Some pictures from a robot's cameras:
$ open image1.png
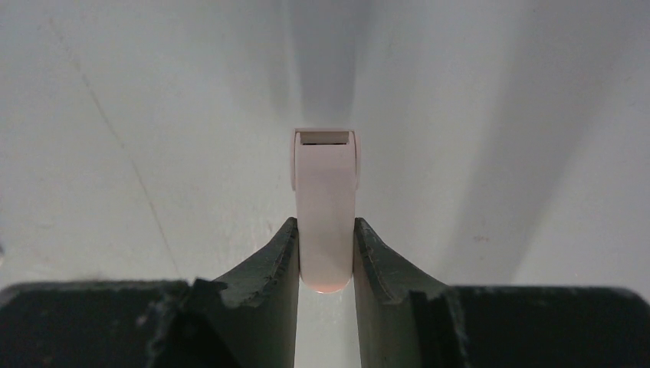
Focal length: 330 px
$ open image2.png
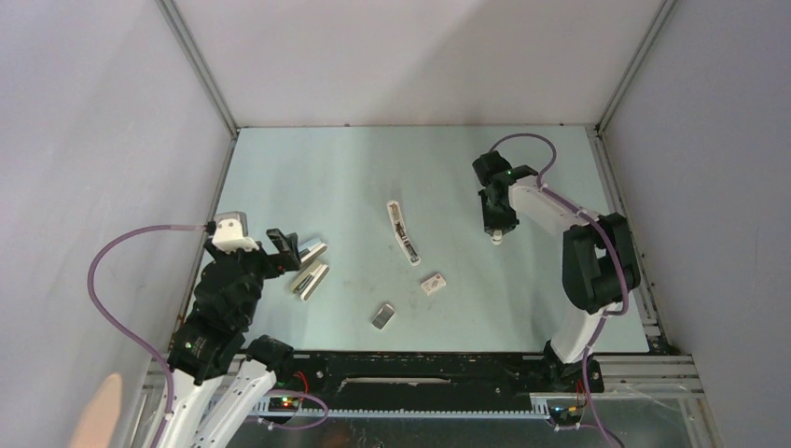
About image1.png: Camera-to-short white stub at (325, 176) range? 0.125 metres.
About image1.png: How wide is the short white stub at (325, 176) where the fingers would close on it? 0.022 metres.
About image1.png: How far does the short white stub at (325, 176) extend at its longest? 0.067 metres.
